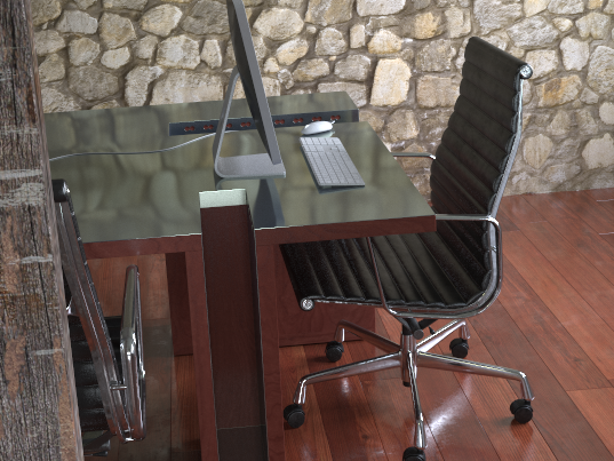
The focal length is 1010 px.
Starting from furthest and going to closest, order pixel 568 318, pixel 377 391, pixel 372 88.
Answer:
pixel 372 88 → pixel 568 318 → pixel 377 391

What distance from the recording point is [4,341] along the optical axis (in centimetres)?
151

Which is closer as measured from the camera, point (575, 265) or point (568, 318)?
point (568, 318)

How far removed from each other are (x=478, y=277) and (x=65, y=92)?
7.48 feet

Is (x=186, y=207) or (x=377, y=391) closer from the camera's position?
(x=186, y=207)

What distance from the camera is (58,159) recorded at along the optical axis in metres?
2.92

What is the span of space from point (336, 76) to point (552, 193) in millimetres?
1140

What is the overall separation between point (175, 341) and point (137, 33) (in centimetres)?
151

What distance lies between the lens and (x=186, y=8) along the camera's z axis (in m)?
4.20

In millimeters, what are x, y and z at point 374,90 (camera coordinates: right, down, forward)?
(295, -610, 4413)

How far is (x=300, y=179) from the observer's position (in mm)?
2654

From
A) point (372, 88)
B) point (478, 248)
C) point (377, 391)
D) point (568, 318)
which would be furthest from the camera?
point (372, 88)

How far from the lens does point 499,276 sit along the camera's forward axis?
2.60 m

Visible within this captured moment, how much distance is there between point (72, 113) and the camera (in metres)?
3.44

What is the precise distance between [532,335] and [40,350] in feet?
7.18

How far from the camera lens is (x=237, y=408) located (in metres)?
2.82

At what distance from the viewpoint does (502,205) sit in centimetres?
455

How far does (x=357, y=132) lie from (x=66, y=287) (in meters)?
1.36

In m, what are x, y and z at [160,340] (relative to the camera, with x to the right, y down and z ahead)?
(-0.50, 0.37, 3.45)

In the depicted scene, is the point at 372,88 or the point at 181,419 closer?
the point at 181,419

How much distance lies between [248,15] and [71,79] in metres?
0.81

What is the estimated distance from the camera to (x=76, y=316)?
6.33 feet

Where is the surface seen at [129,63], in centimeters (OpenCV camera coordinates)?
(-76, -71, 424)
